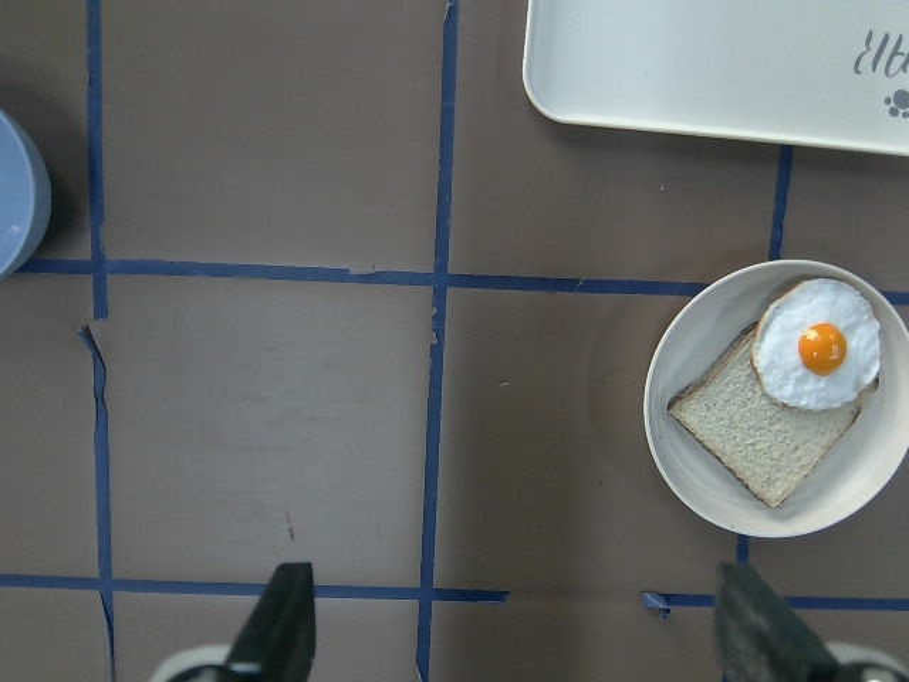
Q: Q: lateral offset of the plate at (862, 461) from the end effector's fingertips.
A: 28.5 cm to the right
Q: How far does the TCP still need to travel forward to reach the level of the plate at (862, 461)?
A: 32.3 cm
